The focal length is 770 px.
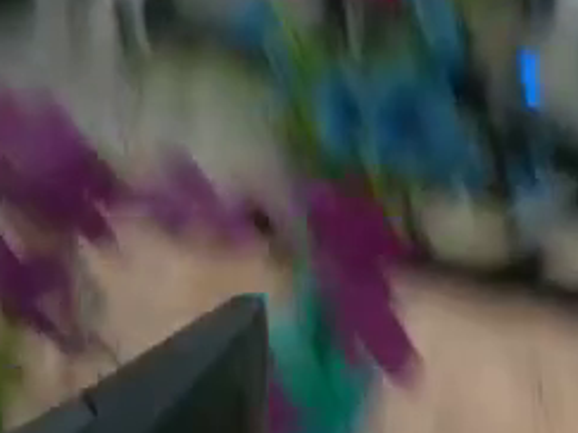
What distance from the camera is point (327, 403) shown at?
0.491 meters

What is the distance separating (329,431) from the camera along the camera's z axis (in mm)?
497

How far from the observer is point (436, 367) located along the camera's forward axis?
0.669 meters

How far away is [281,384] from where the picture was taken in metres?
0.497

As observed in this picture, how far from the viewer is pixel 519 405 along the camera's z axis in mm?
634

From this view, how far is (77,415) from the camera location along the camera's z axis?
0.073 metres

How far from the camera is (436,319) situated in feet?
2.462
